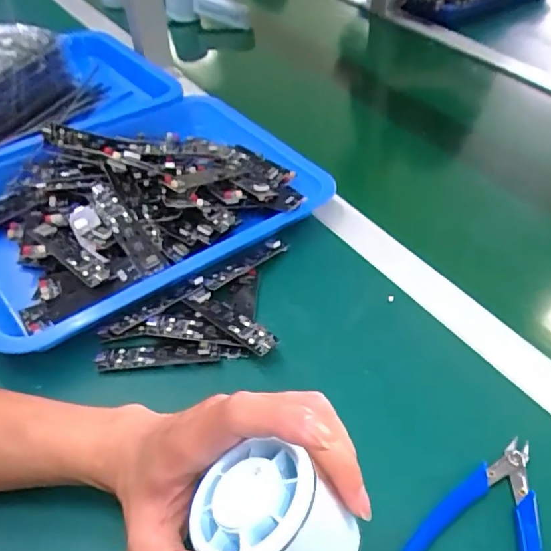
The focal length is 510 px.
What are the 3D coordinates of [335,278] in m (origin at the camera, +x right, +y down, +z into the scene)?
(0.055, 0.004, 0.455)

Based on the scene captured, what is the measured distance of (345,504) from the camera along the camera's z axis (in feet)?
0.71

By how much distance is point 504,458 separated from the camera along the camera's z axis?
32.4cm

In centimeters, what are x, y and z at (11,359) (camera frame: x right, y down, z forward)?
(-20.5, 6.7, 41.5)

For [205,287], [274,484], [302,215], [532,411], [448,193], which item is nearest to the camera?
[274,484]

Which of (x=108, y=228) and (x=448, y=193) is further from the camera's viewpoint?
(x=448, y=193)

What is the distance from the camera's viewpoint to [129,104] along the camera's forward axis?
0.71 meters

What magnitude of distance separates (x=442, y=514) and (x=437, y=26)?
0.84 m

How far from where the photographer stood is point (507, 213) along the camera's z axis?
4.749 feet

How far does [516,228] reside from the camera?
4.798 feet

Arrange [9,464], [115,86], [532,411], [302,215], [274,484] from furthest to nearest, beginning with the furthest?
[115,86], [302,215], [532,411], [9,464], [274,484]

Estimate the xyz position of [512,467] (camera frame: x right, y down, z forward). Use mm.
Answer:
(157, 127, 319)

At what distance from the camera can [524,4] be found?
949mm

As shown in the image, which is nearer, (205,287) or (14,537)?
(14,537)

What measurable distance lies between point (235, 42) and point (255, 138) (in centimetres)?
48.8

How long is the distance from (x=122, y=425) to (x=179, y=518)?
0.245 feet

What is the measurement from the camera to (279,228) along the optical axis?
48.1 centimetres

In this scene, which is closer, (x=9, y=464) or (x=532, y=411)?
(x=9, y=464)

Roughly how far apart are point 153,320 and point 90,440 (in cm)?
13.7

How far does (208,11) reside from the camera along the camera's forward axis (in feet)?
3.14

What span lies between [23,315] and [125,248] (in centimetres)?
9.5

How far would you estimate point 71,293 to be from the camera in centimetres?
43.5

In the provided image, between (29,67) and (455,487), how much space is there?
0.64 meters
